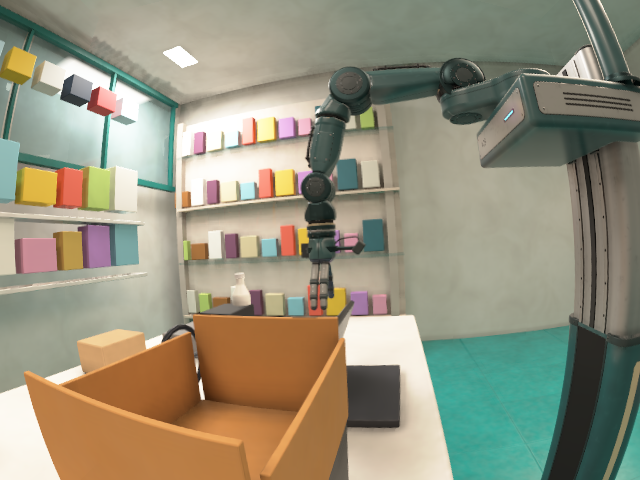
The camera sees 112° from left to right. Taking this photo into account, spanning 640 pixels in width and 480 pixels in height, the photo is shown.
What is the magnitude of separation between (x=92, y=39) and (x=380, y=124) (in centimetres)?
292.9

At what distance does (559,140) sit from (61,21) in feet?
11.005

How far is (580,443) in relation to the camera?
1.405ft

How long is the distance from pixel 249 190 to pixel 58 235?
1933 mm

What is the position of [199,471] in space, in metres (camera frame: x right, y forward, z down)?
(-0.051, 0.108, 0.098)

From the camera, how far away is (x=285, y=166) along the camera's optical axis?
3282 mm

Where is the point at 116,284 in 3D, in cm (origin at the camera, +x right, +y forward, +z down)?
(-201.4, 279.1, 44.0)

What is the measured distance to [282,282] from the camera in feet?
10.783

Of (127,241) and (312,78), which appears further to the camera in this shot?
(312,78)

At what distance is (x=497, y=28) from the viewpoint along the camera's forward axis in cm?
241.7

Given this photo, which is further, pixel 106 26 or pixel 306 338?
pixel 106 26

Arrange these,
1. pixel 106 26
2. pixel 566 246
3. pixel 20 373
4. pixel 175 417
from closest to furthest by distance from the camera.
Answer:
1. pixel 175 417
2. pixel 20 373
3. pixel 106 26
4. pixel 566 246

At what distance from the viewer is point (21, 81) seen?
4.560 feet

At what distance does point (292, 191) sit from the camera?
3191mm

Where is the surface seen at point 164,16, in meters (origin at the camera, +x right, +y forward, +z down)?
(-1.325, 2.116, -1.904)

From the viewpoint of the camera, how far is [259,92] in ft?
12.058

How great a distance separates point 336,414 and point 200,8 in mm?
2967

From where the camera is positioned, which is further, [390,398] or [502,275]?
[502,275]

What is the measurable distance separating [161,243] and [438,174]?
321.1 cm

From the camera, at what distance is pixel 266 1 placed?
2.166 m

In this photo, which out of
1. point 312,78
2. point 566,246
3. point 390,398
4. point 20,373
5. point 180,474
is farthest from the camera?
point 312,78

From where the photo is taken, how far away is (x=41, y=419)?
137 mm

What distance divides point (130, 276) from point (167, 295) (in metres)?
1.268
